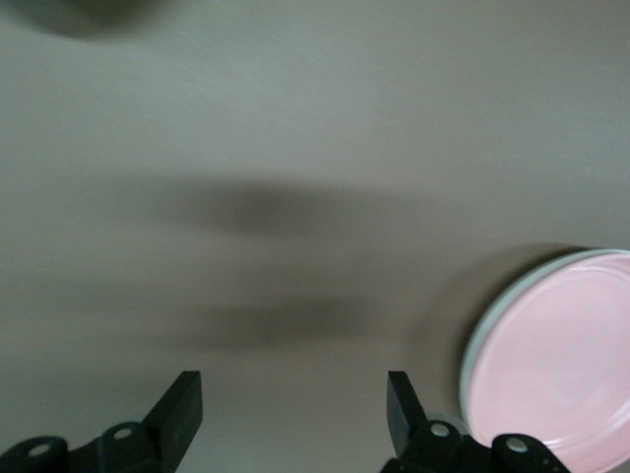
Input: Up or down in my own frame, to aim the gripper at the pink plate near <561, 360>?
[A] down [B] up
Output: A
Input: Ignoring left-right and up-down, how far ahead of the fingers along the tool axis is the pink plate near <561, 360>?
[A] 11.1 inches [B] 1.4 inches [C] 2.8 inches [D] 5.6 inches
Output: D
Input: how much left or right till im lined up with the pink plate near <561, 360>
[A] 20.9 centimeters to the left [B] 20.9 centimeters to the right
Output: B
